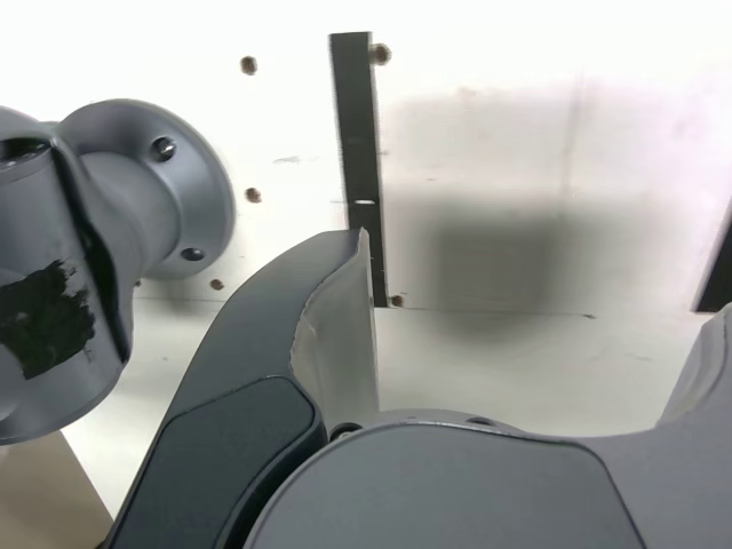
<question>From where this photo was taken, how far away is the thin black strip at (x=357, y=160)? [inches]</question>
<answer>9.0</answer>
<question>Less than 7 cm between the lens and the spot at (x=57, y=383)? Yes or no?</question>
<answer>No.</answer>
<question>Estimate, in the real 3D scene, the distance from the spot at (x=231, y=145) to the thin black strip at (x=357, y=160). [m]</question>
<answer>0.068</answer>
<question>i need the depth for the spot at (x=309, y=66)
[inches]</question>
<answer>8.3</answer>
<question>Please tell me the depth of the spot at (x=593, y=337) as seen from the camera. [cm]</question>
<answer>26.2</answer>
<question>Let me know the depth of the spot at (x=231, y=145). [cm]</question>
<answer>23.6</answer>
